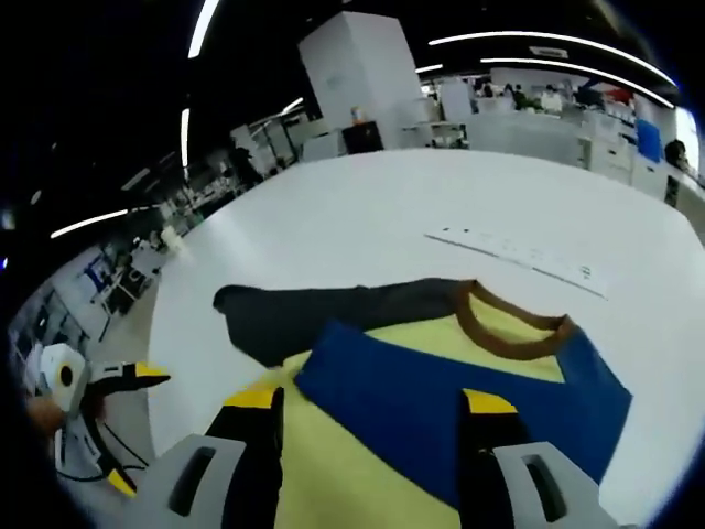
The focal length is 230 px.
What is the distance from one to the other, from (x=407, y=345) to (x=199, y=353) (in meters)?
0.333

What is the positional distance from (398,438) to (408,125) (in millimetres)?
2804

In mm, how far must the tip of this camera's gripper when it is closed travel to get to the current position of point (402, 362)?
68

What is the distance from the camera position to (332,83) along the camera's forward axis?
2.333 meters

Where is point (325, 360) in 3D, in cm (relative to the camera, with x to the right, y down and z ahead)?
(-3.5, 7.3, 20.8)

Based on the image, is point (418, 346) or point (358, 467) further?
point (418, 346)

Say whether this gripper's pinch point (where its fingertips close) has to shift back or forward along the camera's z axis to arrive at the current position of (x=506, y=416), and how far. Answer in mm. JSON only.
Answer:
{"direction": "back", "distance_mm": 60}

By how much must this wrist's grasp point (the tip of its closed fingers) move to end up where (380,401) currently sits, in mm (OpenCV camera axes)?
(2, 38, 40)

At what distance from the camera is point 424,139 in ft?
7.711

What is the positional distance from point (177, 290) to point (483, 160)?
102.8 centimetres

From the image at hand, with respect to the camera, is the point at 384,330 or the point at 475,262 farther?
the point at 475,262

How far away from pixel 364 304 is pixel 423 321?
7.7 cm

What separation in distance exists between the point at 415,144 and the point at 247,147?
3.906 m

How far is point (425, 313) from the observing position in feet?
0.797

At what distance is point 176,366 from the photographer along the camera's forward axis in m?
0.302

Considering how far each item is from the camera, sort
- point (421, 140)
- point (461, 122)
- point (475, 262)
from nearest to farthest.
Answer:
point (475, 262) < point (461, 122) < point (421, 140)

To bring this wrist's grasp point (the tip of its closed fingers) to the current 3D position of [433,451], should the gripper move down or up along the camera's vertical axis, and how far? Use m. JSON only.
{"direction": "down", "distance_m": 0.063}

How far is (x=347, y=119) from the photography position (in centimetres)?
259.8

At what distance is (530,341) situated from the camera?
0.178 metres

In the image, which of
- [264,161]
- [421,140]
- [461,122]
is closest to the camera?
[461,122]

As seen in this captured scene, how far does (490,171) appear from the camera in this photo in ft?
1.699

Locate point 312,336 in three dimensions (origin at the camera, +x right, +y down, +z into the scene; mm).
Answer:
(-61, 64, 267)

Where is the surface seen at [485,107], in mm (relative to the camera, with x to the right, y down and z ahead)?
(1058, -1529, 1413)

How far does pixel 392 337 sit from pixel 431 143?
282.7 cm

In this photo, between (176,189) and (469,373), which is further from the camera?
(176,189)

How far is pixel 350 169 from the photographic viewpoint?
0.872 metres

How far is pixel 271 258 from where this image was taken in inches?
18.28
